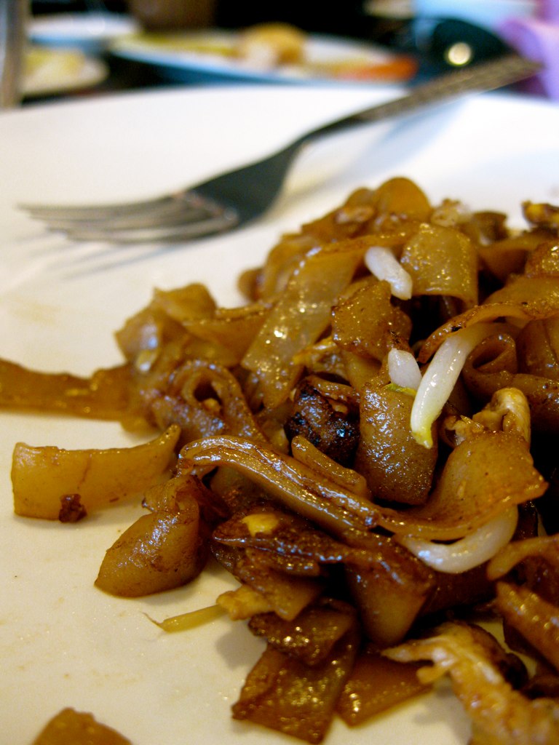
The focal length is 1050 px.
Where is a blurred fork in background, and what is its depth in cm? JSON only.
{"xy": [255, 177], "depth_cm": 32.8}
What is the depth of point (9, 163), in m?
0.332
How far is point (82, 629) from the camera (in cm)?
20.2
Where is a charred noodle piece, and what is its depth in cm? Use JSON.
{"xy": [343, 509], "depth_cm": 20.5}
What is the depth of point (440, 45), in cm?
48.7
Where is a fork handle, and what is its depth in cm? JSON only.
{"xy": [437, 91], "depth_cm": 36.4}
